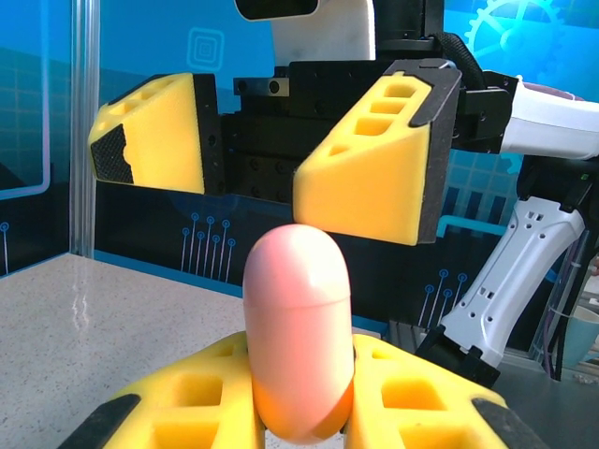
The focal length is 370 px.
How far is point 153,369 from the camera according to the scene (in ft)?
1.653

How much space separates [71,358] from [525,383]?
2.393 feet

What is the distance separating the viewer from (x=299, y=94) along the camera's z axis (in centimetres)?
16.5

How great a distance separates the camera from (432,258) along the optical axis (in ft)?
2.362

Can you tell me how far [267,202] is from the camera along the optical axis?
76.2 centimetres

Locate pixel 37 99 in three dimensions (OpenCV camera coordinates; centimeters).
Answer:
(-50.1, -23.8, 69.0)

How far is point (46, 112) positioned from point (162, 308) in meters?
0.453

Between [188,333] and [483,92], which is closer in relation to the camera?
[483,92]

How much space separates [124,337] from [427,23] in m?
0.574

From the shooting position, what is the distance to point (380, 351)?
0.079 meters

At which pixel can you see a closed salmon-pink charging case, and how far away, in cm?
[299, 327], 6.3 cm

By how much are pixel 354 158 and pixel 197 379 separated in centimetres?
6.1

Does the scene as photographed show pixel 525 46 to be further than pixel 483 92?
Yes

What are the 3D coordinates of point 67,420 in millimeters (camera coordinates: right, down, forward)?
(-261, 221, 406)

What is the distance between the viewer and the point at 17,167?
0.679m

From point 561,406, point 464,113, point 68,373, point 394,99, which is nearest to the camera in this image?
point 394,99

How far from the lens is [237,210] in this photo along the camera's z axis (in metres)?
0.779

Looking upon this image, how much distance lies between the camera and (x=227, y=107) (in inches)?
28.82
